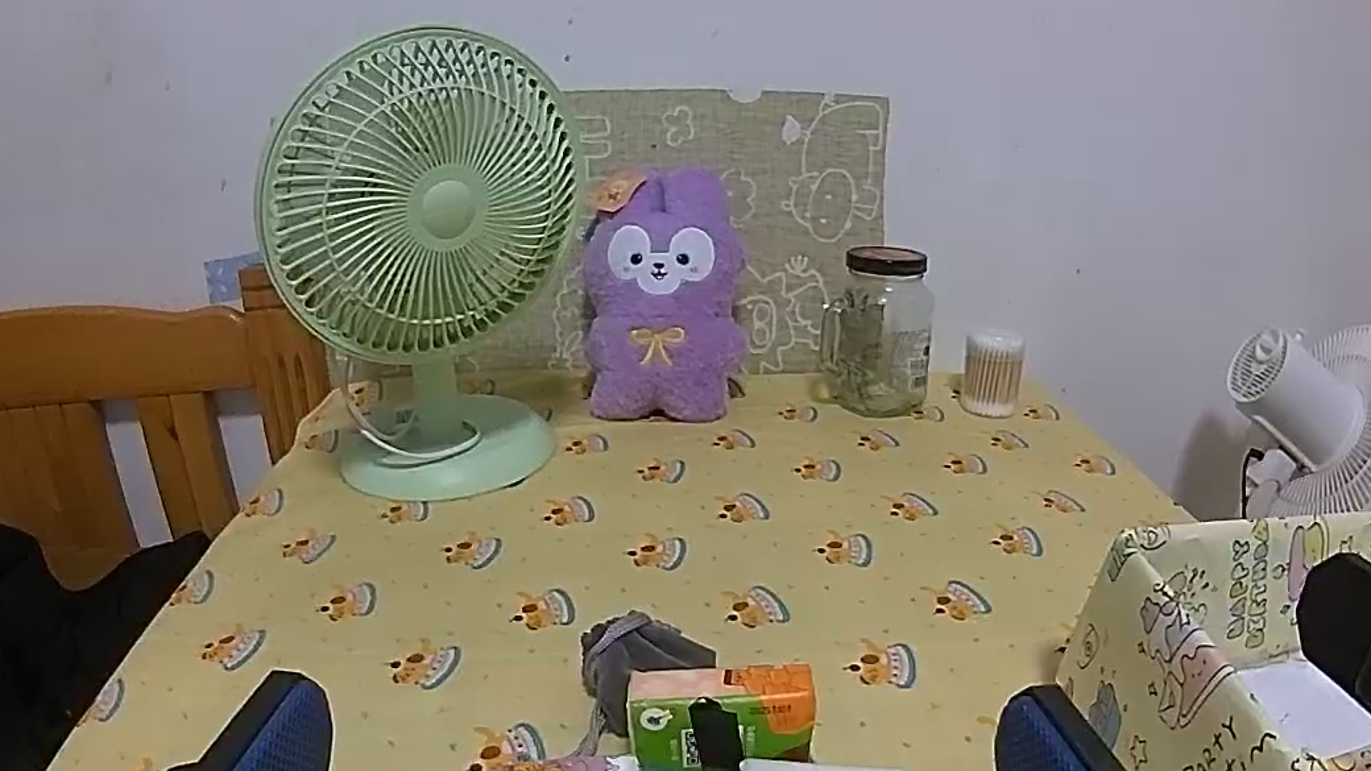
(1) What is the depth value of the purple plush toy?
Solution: 672 mm
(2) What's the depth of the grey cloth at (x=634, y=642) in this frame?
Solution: 361 mm
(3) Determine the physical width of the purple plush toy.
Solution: 125 mm
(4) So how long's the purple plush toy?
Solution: 220 mm
